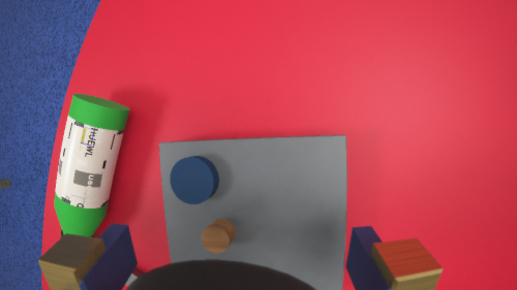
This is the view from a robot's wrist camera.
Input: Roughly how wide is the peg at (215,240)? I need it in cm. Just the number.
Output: 1.7
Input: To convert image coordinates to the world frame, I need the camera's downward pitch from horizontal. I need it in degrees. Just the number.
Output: 80
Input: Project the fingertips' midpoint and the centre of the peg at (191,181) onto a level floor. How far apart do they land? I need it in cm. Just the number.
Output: 4.3
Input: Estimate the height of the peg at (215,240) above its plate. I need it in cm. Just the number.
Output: 1.5
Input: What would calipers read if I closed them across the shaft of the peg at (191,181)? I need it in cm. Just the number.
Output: 2.7
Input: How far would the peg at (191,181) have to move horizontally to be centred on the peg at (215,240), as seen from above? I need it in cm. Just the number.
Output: 3.6
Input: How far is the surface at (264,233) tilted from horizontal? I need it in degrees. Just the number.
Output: 0
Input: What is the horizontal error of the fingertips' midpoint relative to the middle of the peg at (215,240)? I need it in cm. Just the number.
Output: 2.2
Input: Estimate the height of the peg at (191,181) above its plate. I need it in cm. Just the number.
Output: 1.0
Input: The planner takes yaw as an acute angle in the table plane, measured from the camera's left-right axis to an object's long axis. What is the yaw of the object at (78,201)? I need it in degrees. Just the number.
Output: 70
